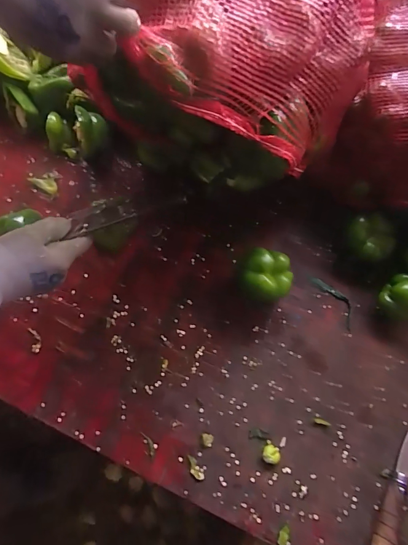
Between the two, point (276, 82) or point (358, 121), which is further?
point (358, 121)

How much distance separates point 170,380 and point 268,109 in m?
0.355

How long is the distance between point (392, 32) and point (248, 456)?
1.854ft

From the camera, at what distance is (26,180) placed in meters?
0.573

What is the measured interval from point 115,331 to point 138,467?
17.7 centimetres

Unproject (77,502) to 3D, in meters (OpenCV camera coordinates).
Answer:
(-0.238, 0.433, 0.668)

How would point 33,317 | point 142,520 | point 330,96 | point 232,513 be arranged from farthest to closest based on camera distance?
1. point 142,520
2. point 33,317
3. point 232,513
4. point 330,96

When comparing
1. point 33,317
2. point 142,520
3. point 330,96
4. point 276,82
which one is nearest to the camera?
point 276,82

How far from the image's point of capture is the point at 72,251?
0.372 meters

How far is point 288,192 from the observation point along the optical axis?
1.834 feet

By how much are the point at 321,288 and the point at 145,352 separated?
0.271 metres

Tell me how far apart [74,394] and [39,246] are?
227mm

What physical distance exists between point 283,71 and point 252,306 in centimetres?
29.8

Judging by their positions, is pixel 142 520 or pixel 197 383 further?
pixel 142 520

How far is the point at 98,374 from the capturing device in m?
0.484

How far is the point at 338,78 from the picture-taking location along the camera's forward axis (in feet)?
1.231

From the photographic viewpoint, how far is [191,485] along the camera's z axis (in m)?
0.441

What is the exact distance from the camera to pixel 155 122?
0.432 meters

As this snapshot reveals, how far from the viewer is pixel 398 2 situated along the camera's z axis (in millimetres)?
466

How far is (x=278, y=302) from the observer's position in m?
0.516

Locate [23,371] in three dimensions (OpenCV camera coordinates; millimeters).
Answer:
(-247, 136, 485)

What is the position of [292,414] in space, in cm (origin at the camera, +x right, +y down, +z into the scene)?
(11.6, 18.8, 46.9)

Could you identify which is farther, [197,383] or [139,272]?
[139,272]
